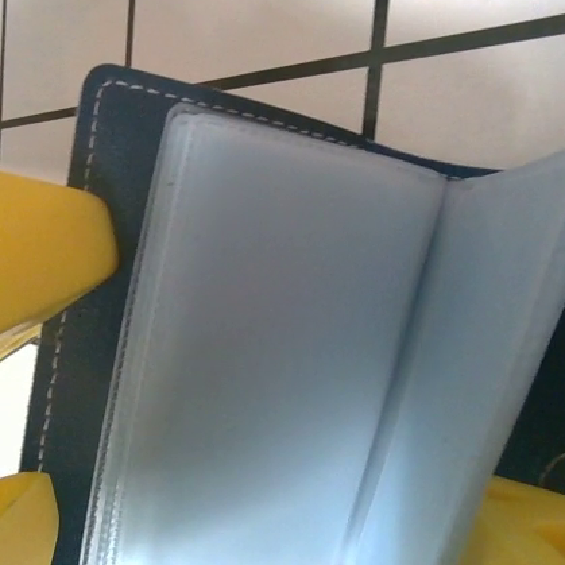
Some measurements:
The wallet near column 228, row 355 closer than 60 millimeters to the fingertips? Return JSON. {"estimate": true}
